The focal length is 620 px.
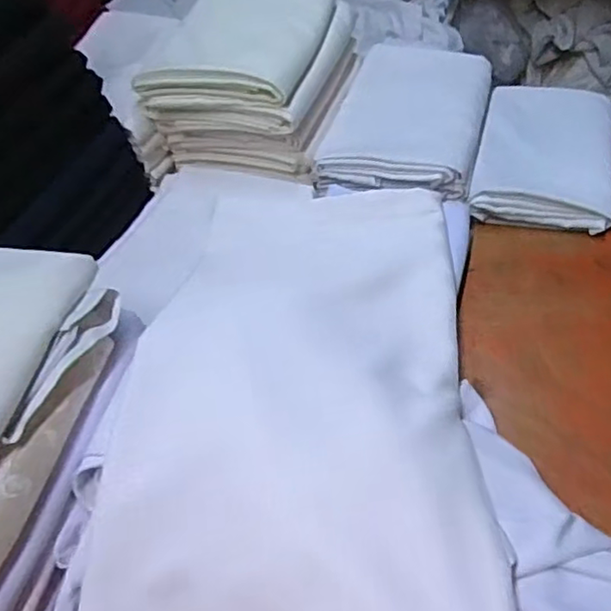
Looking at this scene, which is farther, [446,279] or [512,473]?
[446,279]

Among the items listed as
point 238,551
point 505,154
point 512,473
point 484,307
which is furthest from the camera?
point 505,154

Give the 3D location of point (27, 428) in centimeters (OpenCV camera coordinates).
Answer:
(-23.9, 10.9, 59.7)

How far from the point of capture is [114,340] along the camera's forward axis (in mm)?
715

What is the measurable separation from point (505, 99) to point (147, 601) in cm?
105.4

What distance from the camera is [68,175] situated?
959mm

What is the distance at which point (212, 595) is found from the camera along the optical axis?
1.803 feet

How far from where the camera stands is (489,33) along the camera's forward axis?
8.058 ft

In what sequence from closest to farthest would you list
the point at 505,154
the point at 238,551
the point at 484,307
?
the point at 238,551 < the point at 484,307 < the point at 505,154

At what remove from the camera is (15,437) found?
1.919ft

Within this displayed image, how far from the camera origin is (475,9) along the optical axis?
2442mm

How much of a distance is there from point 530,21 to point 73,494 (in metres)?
2.526

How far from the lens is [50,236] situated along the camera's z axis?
0.935m

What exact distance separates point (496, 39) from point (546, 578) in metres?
2.405

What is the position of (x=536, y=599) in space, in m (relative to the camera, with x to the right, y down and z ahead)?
(0.213, 0.269, 0.546)

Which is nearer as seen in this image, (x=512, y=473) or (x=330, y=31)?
(x=512, y=473)

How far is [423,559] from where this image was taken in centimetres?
53.4

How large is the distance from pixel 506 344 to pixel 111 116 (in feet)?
2.284

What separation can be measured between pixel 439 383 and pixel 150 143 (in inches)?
26.50

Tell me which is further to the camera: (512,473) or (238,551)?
(512,473)

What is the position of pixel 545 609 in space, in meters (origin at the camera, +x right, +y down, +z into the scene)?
(0.219, 0.276, 0.540)

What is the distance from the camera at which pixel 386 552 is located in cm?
54.6

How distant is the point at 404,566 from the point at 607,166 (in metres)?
0.777
